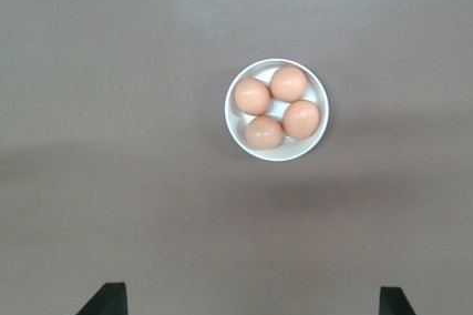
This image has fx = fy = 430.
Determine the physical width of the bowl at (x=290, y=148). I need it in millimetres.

I'd say 120 millimetres.

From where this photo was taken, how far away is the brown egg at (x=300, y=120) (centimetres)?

Depth: 49.0 centimetres.

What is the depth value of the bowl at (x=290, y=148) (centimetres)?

I'd say 51.3 centimetres.

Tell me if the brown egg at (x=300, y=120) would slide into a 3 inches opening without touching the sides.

yep

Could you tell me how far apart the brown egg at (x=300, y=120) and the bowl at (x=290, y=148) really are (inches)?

roughly 1.6 inches

